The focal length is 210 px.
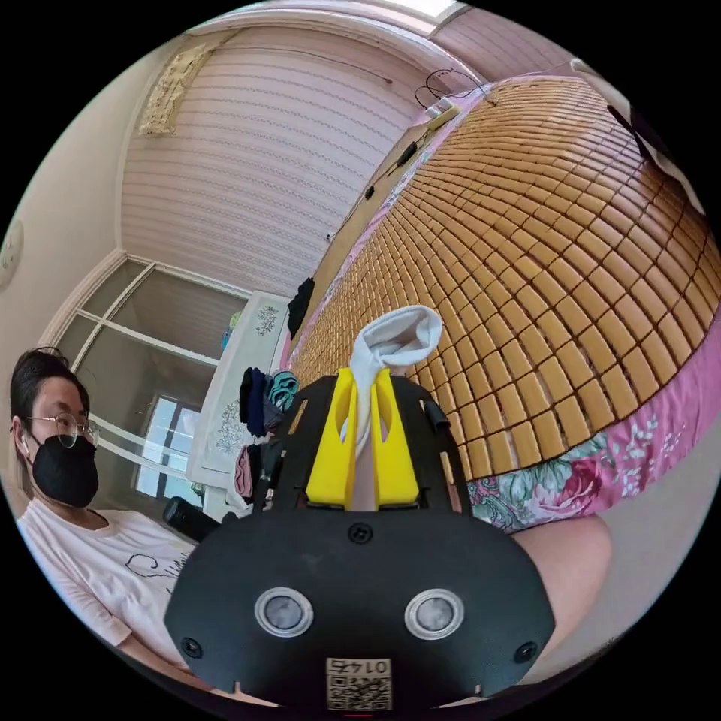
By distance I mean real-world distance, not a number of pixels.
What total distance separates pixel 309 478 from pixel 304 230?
2.02 m

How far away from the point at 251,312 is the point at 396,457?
7.074 feet

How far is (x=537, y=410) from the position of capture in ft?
0.49

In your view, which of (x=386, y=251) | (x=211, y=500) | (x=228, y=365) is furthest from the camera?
(x=228, y=365)

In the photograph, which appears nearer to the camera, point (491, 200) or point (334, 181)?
point (491, 200)

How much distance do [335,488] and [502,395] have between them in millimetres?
200

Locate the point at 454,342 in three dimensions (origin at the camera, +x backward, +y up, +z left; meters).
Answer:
(-0.263, 0.031, -0.125)

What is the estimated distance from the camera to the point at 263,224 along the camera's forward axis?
1507mm

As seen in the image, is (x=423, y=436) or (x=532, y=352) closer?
(x=423, y=436)

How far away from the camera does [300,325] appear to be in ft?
5.24

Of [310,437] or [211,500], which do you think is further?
[211,500]

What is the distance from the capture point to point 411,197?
20.51 inches

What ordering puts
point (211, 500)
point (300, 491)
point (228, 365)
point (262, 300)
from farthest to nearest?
point (262, 300) → point (228, 365) → point (211, 500) → point (300, 491)

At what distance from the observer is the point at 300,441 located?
0.07 m

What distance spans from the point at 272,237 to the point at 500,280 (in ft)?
6.55

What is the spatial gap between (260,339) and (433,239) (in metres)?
1.73

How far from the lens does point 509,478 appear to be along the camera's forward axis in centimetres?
15.4

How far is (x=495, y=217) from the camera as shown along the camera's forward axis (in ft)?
0.76

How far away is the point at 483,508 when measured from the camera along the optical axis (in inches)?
6.56

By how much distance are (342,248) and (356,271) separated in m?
0.56

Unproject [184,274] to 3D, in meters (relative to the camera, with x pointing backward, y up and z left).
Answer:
(-1.678, 0.981, 1.896)

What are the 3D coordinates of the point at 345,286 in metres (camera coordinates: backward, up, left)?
(-0.800, 0.313, 0.057)

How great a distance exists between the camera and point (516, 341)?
0.19 metres
